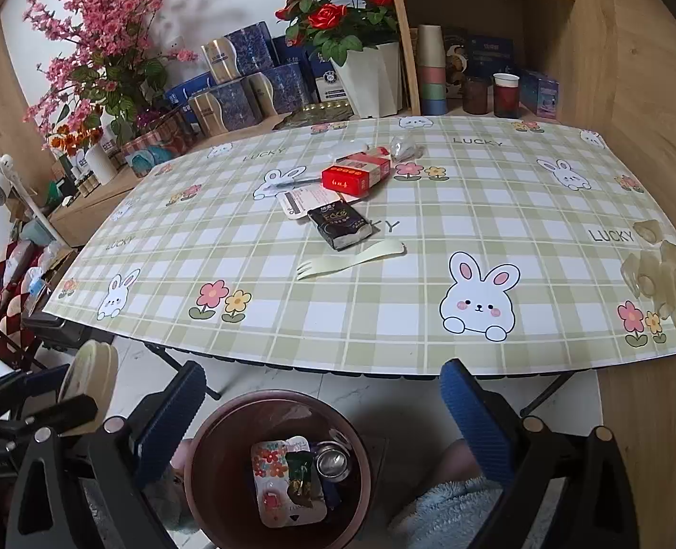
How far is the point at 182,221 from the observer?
44.2 centimetres

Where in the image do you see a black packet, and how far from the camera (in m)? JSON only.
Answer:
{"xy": [340, 222], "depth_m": 0.321}

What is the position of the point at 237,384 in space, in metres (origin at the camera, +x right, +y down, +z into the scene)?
(-0.288, 0.315, 0.764)

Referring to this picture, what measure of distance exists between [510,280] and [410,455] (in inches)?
20.20

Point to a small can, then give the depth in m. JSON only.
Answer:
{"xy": [333, 460], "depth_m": 0.397}

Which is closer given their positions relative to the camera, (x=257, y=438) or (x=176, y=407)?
(x=176, y=407)

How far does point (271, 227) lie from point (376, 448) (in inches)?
19.32

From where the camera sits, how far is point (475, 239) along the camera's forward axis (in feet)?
0.956

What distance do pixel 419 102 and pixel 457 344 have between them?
0.616 m

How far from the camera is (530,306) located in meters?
0.226

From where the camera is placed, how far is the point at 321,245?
0.329 metres

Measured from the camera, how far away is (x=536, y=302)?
227 millimetres

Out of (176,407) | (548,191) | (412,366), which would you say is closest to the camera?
(176,407)

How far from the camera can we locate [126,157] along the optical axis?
0.756 m

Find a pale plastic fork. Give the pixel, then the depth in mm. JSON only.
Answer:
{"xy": [348, 262], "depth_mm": 302}

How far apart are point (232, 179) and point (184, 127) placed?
1.897 feet

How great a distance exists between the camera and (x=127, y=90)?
74.1 cm

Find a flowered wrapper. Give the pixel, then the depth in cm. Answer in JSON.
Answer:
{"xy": [271, 467], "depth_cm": 41.1}

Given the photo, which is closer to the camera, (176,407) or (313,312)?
(176,407)

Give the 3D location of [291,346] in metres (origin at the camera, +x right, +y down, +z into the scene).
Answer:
(-0.040, 0.063, 0.250)

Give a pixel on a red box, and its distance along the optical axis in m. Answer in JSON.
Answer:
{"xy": [348, 180], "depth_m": 0.350}

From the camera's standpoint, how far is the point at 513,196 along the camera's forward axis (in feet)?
1.077
